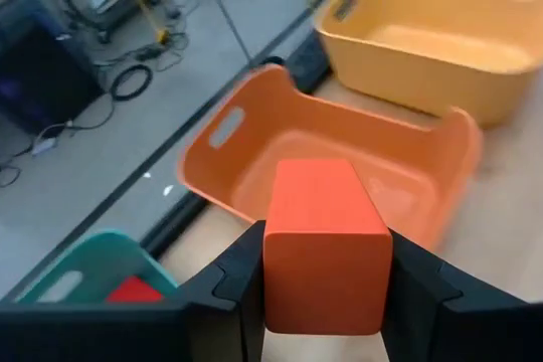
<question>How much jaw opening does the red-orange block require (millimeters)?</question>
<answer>Approx. 30 millimetres</answer>
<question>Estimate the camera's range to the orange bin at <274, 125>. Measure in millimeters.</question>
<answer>Approx. 341 millimetres</answer>
